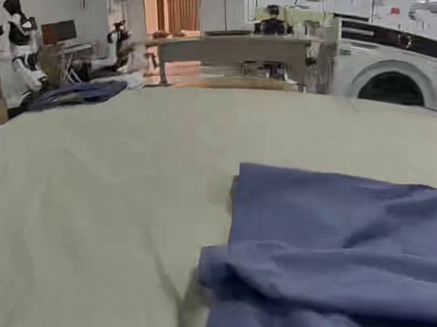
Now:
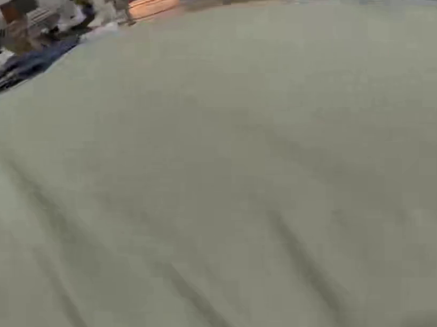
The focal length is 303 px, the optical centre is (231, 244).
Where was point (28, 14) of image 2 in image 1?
[66, 41]
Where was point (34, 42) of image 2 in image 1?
[65, 71]
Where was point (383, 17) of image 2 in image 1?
[350, 118]
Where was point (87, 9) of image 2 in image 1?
[119, 54]
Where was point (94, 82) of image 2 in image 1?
[158, 125]
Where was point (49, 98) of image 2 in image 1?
[123, 126]
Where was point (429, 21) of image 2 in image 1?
[382, 122]
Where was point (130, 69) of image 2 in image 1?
[183, 124]
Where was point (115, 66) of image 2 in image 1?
[170, 118]
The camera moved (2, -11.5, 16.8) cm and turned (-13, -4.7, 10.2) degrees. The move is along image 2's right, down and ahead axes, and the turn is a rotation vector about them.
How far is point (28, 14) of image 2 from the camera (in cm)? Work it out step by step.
Match in image 1: (66, 41)
Lens distortion: too large to triangulate
Depth by eye ≈ 301.6 cm
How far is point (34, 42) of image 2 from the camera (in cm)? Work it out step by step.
Match in image 1: (65, 71)
Lens distortion: too large to triangulate
Depth by eye ≈ 274.7 cm
